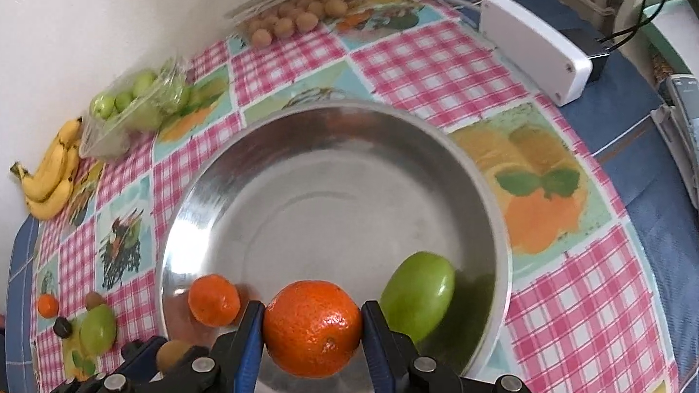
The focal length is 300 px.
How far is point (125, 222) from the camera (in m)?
0.30
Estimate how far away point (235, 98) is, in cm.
29.3
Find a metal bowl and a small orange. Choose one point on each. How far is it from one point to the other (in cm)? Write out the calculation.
Metal bowl: pixel (334, 191), depth ≈ 21.6 cm
Small orange: pixel (213, 298), depth ≈ 19.0 cm
Difference in the image plane ≈ 11.2 cm
Depth difference = 21.6 - 19.0 = 2.6 cm
Straight-line distance = sqrt(difference in the image plane^2 + depth difference^2) = sqrt(11.2^2 + 2.6^2) = 11.5 cm
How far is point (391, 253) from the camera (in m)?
0.19
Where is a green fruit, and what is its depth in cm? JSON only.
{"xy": [417, 294], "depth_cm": 14.2}
